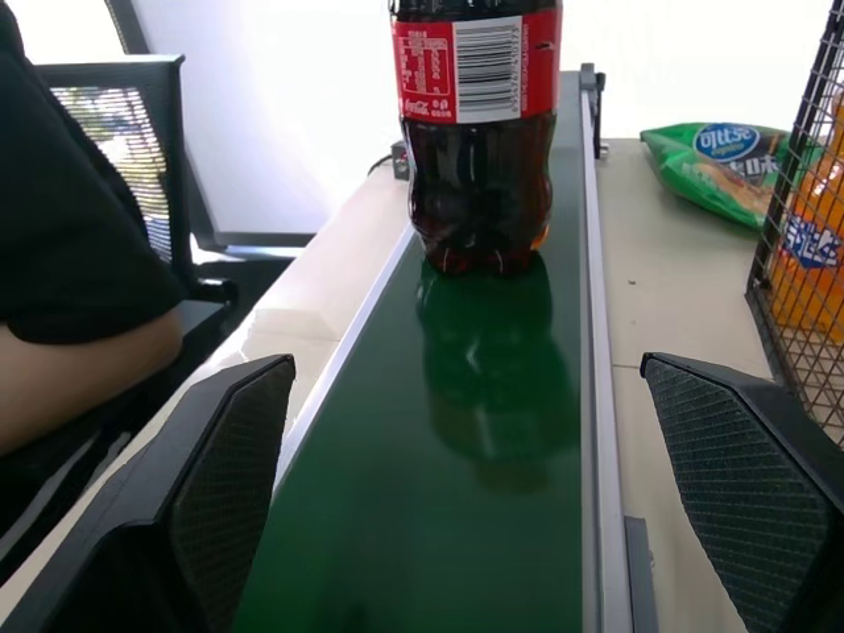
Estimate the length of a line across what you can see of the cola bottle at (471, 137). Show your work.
True size ~ 5.7 cm
Edges: (404, 137), (551, 137)
Apparent size = 551 - 404 = 147 px
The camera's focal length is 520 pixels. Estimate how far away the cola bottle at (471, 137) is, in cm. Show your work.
Depth = focal length * true size / apparent size = 520 * 5.7 / 147 = 20.2 cm
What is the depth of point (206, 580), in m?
0.062
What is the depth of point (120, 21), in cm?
86.8
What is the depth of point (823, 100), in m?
0.235
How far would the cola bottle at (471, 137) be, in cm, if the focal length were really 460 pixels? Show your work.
Depth = focal length * true size / apparent size = 460 * 5.7 / 147 = 17.8 cm
